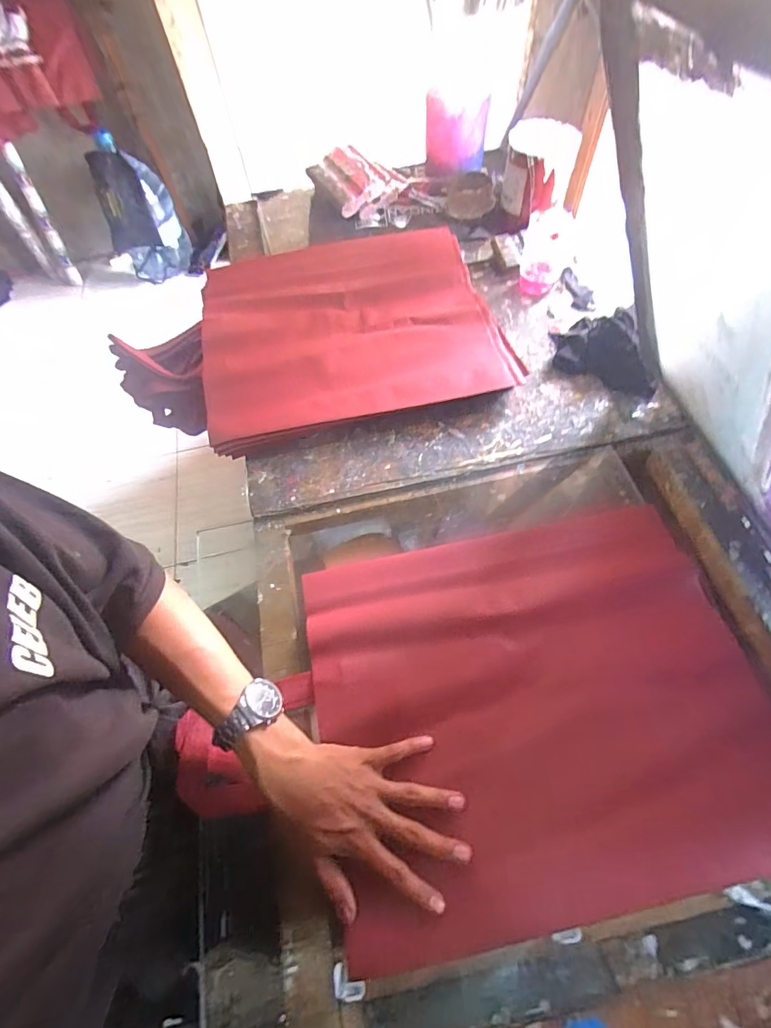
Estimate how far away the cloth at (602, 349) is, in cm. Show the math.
Edges: (551, 363), (644, 363)
Actual span: about 13.7 cm
Span in the image = 644 - 551 = 93 px
Focal length: about 450 px
Distance = focal length * actual span / span in the image = 450 * 13.7 / 93 = 66.3 cm
